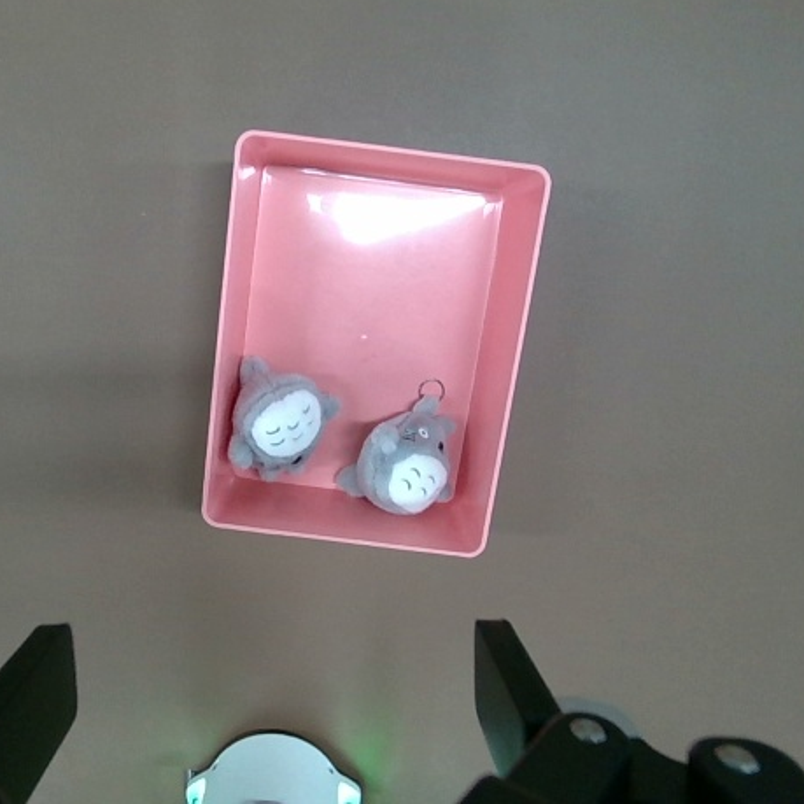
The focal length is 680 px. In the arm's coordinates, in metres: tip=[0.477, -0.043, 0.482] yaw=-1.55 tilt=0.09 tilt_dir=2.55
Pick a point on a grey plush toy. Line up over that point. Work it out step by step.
Grey plush toy: pixel (282, 410)
Where the gripper would land: (327, 353)
Offset right in the picture ≈ -0.038 m
Offset up in the picture ≈ -0.039 m
Picture right, in the arm's axes = (cos(yaw), sin(yaw)) = (cos(-1.55), sin(-1.55)) = (0.021, -1.000)
Picture up, in the arm's axes = (-sin(yaw), cos(yaw)) = (1.000, 0.021)
Move = offset right × picture right + offset up × picture up = -0.038 × (0.021, -1.000) + (-0.039) × (1.000, 0.021) = (-0.040, 0.037) m
Target = tip + move = (0.477, -0.043) + (-0.040, 0.037) = (0.437, -0.006) m
Length of the move = √((-0.040)² + 0.037²) = 0.054 m
Lined up already (within 0.02 m)? 0.054 ≥ 0.02, so no
